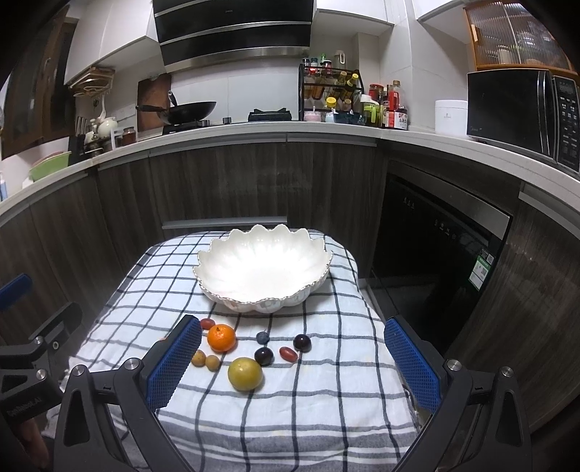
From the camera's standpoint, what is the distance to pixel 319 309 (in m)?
0.40

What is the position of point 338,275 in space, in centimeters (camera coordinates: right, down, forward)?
(10.1, 5.8, 48.8)

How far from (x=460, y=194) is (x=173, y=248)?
0.78 meters

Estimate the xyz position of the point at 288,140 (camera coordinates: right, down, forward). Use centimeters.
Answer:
(-1.6, -40.9, 76.7)

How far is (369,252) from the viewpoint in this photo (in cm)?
103.3

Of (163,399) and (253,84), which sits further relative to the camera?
(253,84)

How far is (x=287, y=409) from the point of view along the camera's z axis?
234 millimetres

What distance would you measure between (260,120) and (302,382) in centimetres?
99.5

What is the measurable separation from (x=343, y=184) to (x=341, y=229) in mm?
204

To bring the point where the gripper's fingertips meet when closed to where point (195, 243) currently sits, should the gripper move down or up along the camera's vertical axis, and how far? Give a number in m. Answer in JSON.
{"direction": "up", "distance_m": 0.054}

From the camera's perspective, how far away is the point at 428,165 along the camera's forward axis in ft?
1.70

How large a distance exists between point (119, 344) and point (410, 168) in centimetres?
88.8

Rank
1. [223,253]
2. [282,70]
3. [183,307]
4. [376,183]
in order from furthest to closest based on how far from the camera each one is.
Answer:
[282,70]
[376,183]
[223,253]
[183,307]

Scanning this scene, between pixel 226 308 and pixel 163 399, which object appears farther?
pixel 226 308

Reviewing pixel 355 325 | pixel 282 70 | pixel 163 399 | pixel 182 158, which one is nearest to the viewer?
pixel 163 399

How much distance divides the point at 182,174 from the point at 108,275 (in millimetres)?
705

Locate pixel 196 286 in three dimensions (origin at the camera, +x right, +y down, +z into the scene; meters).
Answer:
(-0.216, 0.082, 0.462)

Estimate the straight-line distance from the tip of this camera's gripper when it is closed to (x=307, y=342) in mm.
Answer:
217

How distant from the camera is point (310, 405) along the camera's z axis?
0.24 metres

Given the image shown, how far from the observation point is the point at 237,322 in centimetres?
37.7

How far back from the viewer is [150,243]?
3.115ft

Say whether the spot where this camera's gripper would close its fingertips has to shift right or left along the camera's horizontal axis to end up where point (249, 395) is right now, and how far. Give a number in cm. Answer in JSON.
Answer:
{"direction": "left", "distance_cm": 6.0}

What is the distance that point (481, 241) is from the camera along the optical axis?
345 mm

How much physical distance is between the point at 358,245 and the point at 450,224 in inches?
22.25

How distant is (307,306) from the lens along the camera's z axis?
1.339 ft

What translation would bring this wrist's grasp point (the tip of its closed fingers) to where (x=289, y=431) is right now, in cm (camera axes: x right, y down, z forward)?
(-0.6, 18.6, 7.7)

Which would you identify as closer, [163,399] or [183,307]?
[163,399]
